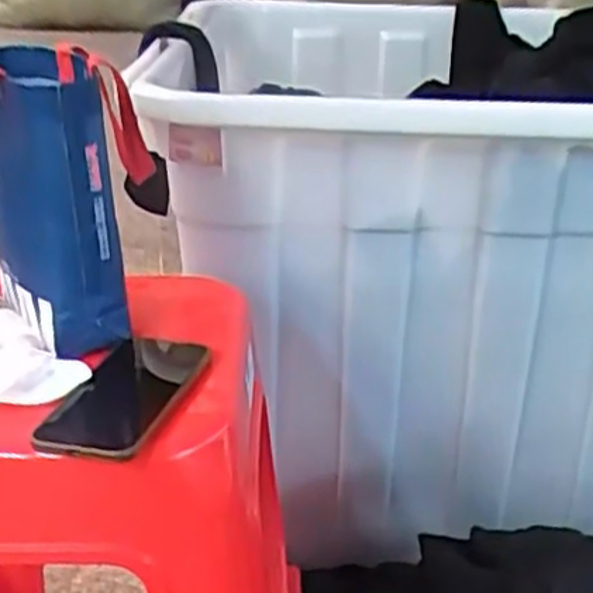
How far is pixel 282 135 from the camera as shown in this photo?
0.828 meters

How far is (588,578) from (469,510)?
363 millimetres

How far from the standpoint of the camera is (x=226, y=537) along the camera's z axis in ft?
2.183

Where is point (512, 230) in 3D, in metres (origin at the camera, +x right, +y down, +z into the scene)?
(0.219, -0.067, 0.908)

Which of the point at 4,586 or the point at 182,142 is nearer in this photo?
the point at 182,142

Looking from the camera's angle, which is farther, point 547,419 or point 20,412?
point 547,419

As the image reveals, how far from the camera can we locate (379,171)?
0.847 m

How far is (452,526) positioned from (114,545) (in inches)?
23.31

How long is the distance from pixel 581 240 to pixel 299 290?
11.88 inches

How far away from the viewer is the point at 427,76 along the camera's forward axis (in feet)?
4.320

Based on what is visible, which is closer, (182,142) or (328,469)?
(182,142)

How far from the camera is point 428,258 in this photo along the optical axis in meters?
0.943

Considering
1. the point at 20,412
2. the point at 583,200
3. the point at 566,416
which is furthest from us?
the point at 566,416

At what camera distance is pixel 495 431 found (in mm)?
1060

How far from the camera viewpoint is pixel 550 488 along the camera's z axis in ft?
3.476

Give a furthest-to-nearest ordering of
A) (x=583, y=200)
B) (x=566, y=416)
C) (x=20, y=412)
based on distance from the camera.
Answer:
(x=566, y=416) > (x=583, y=200) > (x=20, y=412)

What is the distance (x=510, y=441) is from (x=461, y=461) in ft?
0.211

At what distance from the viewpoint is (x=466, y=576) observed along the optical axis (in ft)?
2.638

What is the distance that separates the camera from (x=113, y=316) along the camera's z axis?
70.1 centimetres

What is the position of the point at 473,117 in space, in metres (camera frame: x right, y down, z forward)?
(0.159, -0.159, 0.808)

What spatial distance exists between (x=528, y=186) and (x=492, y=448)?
35.1 centimetres

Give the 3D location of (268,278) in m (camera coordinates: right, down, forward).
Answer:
(-0.031, -0.020, 0.992)

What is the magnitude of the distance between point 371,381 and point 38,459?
52.6 cm
